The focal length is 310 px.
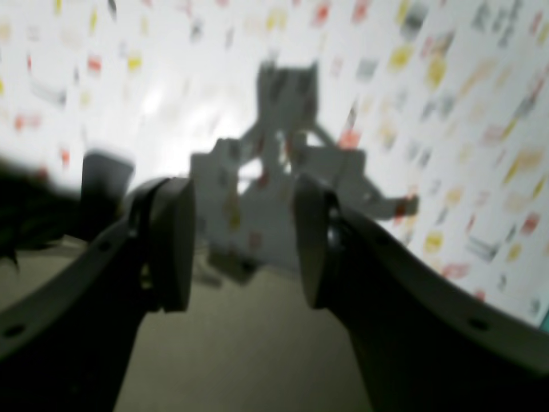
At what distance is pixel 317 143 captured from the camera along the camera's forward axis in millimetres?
214

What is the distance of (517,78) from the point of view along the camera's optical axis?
0.735ft

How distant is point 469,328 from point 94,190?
21.3 centimetres

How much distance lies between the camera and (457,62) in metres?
0.215

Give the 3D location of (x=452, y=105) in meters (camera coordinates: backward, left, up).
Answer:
(-0.220, -0.116, 0.066)

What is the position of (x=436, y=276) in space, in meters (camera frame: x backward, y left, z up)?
(-0.070, -0.034, -0.015)

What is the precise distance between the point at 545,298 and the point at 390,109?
0.185m

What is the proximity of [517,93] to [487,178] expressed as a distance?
2.30 inches

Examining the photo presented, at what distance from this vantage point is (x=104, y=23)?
185 millimetres

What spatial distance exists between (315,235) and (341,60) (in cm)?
15.2

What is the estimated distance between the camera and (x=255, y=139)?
208mm

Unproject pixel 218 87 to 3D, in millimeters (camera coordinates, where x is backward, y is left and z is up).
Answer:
(-196, 36, 75)

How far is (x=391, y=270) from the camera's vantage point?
0.233 feet

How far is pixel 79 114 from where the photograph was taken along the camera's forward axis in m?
0.192

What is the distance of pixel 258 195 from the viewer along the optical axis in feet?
0.690

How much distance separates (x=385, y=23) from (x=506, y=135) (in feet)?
0.369

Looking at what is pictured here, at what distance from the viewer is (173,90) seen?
0.632 feet

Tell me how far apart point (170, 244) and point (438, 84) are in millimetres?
208
